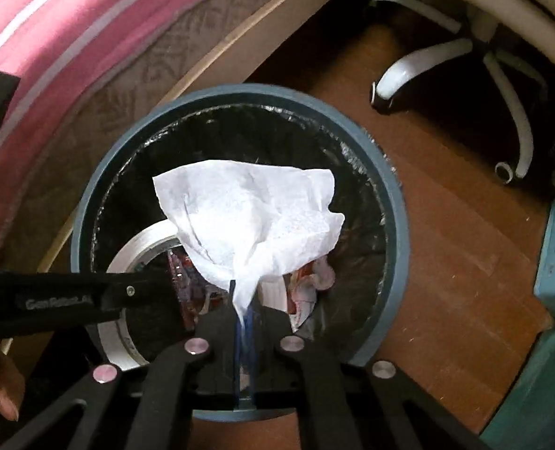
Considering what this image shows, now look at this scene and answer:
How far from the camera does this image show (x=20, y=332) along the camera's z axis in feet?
0.233

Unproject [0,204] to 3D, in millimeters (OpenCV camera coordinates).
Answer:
(-200, -14, 139)

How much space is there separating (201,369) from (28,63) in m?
0.213

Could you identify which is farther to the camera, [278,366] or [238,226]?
[238,226]

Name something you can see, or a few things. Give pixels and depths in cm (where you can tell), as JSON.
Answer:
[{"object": "pink sheet", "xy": [28, 35], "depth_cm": 11.3}, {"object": "wooden floor", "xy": [452, 246], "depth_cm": 45.5}, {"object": "blurred white tape roll", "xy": [141, 251]}, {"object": "white tissue", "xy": [254, 209]}, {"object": "round blue-grey bin", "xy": [395, 246]}]

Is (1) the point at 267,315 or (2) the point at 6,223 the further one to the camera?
(2) the point at 6,223

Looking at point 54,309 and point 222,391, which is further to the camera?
point 54,309

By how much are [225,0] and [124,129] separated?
0.514 ft

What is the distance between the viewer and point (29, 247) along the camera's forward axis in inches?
6.95

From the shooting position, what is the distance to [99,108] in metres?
0.177

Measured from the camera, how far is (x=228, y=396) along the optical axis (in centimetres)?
6.7

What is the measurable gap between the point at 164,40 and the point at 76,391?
0.242 meters

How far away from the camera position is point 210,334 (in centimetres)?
9.1

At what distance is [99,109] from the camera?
177 millimetres

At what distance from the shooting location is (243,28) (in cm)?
25.0

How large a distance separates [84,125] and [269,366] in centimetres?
20.6

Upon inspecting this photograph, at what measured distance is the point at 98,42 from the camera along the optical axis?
14.9cm

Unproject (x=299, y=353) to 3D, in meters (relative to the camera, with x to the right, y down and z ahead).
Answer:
(0.007, 0.038, 0.080)
